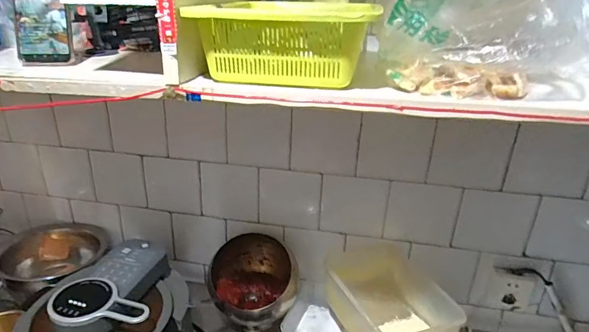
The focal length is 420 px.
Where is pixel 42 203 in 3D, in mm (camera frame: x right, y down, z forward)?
(-728, 109, 1169)

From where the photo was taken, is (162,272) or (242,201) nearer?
(162,272)

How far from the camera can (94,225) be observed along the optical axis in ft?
3.813

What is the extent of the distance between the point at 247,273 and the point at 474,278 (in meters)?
0.567

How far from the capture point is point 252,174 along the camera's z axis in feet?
3.399

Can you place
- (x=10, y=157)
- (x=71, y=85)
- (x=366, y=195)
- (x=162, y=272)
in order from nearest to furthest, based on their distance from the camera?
1. (x=71, y=85)
2. (x=162, y=272)
3. (x=366, y=195)
4. (x=10, y=157)

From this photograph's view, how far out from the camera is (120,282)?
2.614 ft

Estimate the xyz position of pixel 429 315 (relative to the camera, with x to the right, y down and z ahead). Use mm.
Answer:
(299, 333, 939)

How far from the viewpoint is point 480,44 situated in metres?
0.469

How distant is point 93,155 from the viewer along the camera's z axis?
109.3 centimetres

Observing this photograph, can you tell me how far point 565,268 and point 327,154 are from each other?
665mm

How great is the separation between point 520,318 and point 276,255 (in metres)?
0.625

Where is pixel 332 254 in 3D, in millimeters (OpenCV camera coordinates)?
(94, 224, 1057)

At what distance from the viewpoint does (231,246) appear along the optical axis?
1106mm

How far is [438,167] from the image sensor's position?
956 millimetres

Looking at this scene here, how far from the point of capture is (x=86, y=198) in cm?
115.0

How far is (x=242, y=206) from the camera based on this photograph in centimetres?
106.5

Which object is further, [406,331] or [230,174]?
[230,174]

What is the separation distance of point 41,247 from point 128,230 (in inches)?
9.20

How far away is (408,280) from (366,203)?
209 millimetres

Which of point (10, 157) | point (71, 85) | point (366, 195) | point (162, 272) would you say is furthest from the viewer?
point (10, 157)

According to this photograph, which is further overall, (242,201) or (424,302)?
(242,201)

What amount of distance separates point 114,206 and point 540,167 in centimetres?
104.3
